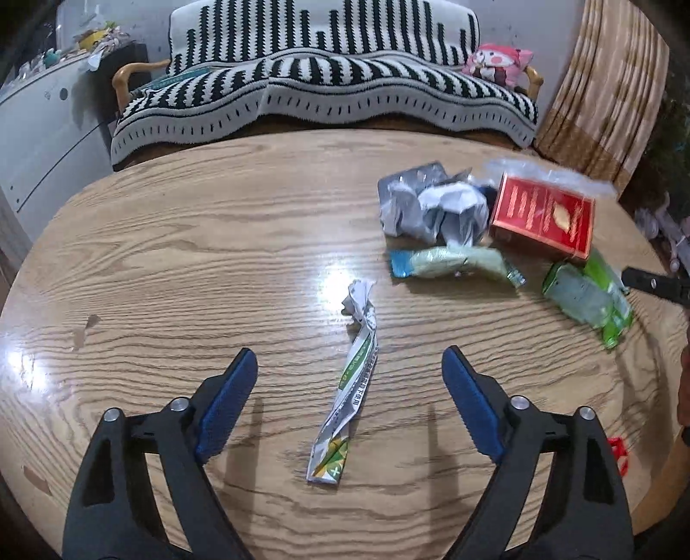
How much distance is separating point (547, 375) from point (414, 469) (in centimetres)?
11.3

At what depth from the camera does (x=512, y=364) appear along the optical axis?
0.463 ft

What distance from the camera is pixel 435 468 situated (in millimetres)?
106

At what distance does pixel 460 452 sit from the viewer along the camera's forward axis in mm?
110

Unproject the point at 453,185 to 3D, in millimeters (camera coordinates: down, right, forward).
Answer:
(-73, 84, 186)

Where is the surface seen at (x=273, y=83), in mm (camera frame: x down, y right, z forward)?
(-559, -207, 588)

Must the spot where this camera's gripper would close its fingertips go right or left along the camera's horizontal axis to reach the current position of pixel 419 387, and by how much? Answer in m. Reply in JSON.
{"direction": "right", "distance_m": 0.041}

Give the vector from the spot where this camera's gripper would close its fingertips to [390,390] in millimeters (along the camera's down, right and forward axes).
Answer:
(26, 24, 2)

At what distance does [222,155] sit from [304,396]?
0.980 feet

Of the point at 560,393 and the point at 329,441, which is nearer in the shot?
the point at 329,441

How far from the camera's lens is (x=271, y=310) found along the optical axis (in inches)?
6.26

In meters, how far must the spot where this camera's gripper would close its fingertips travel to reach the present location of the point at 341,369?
0.018

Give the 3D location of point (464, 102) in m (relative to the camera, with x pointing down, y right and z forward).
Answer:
(-0.605, 0.405, 0.695)

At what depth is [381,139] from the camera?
0.318 metres

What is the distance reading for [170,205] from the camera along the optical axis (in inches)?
8.74

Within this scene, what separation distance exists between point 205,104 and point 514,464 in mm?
905

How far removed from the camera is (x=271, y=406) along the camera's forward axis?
12.4 centimetres

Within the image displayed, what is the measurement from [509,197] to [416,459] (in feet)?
0.637

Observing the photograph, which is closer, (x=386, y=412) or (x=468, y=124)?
(x=386, y=412)

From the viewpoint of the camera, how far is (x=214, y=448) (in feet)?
0.208

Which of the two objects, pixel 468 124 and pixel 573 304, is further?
pixel 468 124

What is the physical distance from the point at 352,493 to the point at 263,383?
7.6 cm

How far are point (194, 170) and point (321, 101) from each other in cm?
56.6

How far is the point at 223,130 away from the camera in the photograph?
652 mm

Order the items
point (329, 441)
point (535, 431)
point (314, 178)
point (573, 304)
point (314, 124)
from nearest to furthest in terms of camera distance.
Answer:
1. point (535, 431)
2. point (329, 441)
3. point (573, 304)
4. point (314, 178)
5. point (314, 124)

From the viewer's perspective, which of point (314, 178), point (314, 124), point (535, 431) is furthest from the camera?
point (314, 124)

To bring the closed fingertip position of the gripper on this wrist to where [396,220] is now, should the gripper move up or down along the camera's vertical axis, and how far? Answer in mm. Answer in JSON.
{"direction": "up", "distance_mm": 75}
